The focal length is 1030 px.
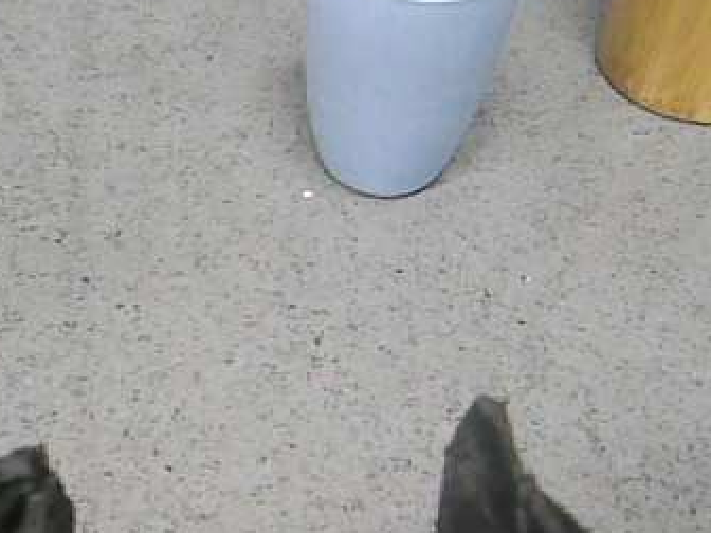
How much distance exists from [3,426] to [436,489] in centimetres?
14.5

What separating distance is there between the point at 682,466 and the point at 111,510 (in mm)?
189

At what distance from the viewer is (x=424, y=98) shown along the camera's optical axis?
14.62 inches

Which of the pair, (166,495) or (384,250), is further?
(384,250)

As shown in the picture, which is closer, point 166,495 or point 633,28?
point 166,495

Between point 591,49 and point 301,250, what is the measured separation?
0.19m

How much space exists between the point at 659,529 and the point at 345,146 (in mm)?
175

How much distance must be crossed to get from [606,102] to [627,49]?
0.078 feet

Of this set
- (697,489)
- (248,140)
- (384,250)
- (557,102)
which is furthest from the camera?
(557,102)

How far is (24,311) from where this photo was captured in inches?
14.51

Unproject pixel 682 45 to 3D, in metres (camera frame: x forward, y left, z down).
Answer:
(0.447, -0.135, -0.091)

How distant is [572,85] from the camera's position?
480 mm

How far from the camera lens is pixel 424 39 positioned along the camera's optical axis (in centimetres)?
34.6

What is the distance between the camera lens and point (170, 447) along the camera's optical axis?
0.34 m

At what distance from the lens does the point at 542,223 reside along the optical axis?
0.42 meters

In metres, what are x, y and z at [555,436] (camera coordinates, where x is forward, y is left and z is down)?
(0.358, -0.068, 0.058)

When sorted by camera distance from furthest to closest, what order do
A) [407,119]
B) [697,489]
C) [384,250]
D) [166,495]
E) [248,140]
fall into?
[248,140] > [384,250] > [407,119] > [697,489] > [166,495]

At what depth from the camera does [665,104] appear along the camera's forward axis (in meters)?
0.47

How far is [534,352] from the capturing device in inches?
14.98

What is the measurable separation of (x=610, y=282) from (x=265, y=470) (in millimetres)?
156

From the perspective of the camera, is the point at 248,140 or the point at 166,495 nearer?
the point at 166,495

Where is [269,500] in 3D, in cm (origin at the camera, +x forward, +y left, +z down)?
(33.2, 2.8, 7.5)

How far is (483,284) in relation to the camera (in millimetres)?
399
